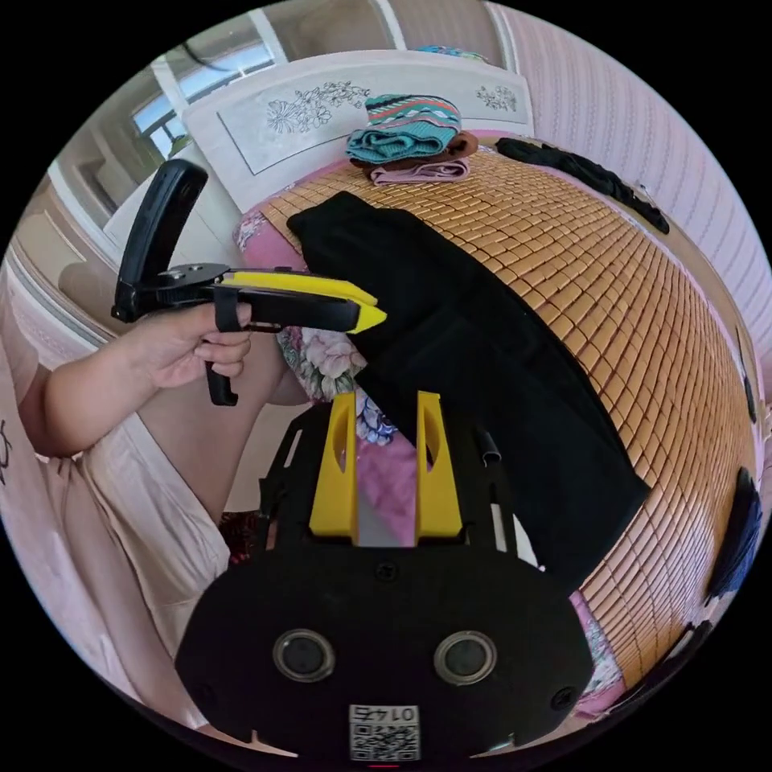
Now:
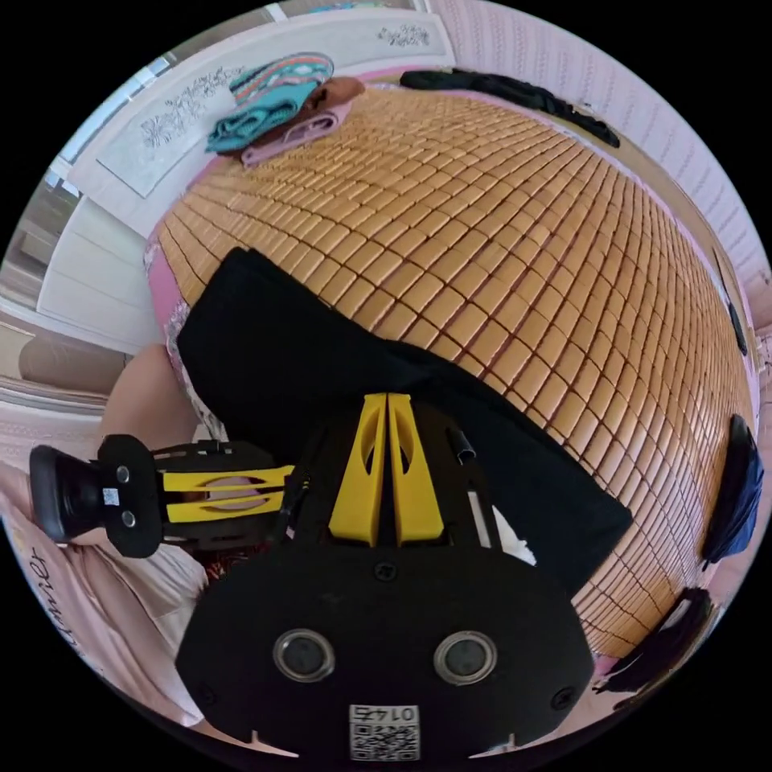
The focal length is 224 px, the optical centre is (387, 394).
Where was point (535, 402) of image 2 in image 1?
[627, 419]
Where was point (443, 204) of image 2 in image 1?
[563, 269]
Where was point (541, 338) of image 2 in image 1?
[627, 377]
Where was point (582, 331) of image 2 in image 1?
[648, 378]
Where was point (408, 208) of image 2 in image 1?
[541, 264]
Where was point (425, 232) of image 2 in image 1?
[556, 285]
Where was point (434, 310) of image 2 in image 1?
[569, 341]
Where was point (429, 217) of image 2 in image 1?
[555, 275]
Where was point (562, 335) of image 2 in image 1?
[638, 378]
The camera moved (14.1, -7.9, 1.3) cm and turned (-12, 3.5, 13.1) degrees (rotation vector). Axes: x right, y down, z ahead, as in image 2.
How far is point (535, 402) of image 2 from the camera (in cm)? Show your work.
In image 1: (627, 419)
Lens distortion: too large to triangulate
Depth ≈ 17.2 cm
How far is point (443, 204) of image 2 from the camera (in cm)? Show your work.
In image 1: (563, 269)
Lens distortion: too large to triangulate
Depth ≈ 20.6 cm
